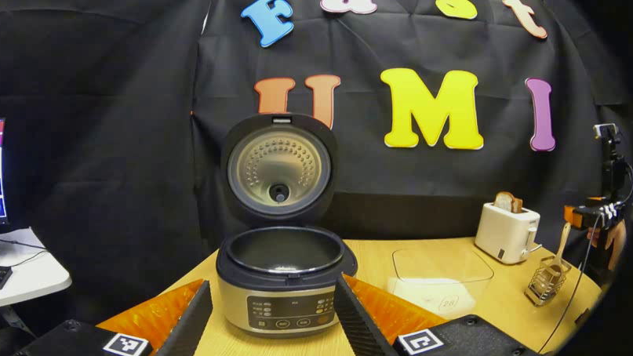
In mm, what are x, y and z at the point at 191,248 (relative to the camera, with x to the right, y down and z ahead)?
(-504, 338, 894)

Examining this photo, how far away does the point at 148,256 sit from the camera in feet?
2.41

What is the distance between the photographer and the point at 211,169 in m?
0.88

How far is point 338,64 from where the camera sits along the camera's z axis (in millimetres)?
773

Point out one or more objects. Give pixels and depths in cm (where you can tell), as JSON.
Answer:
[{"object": "white toaster", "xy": [507, 231]}, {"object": "holder", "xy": [546, 282]}, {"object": "spoon", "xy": [562, 244]}, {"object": "side desk", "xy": [15, 282]}, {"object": "rice cooker", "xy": [281, 281], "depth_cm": 26.9}]

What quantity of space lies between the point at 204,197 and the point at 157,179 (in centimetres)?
20.5

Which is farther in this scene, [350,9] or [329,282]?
[350,9]

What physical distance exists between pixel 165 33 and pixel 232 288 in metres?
1.07

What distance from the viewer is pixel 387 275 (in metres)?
0.52

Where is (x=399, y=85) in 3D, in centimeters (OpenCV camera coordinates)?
(27.4, -32.6, 71.3)

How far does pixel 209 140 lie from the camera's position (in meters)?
0.86

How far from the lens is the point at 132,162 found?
0.69 m

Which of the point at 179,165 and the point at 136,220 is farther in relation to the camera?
the point at 179,165

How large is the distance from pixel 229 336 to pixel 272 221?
9.70 inches

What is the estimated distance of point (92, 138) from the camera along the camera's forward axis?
560 millimetres

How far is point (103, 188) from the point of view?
1.990 feet

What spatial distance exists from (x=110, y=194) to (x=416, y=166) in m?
1.01
